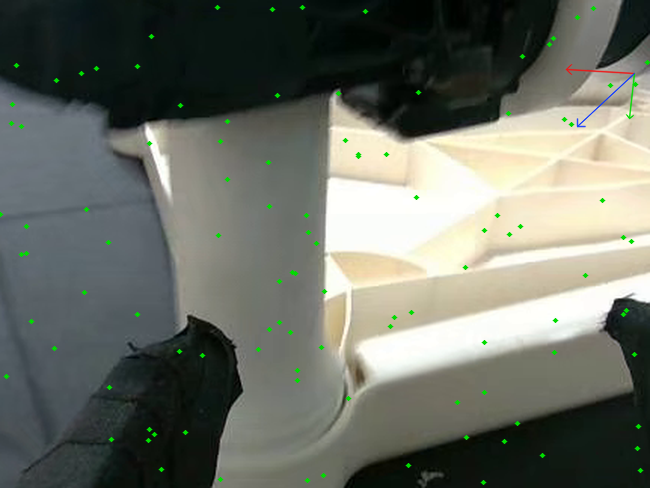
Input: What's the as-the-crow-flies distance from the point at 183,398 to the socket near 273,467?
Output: Roughly 3.3 inches
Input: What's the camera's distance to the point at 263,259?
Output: Roughly 5.7 inches
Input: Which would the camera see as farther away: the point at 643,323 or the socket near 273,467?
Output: The socket near 273,467
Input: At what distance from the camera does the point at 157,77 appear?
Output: Roughly 3.5 inches
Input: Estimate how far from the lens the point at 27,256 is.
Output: Roughly 12.5 inches
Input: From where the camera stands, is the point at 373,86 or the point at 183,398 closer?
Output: The point at 183,398
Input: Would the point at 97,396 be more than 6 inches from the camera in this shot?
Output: No
